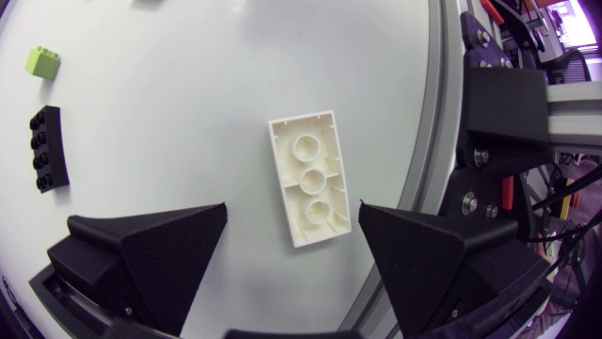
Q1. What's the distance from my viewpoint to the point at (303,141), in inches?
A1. 3.9 inches

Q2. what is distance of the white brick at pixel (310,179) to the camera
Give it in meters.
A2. 0.102 meters

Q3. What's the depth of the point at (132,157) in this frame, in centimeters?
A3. 10.6 centimeters

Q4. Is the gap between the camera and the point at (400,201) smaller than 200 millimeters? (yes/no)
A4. yes

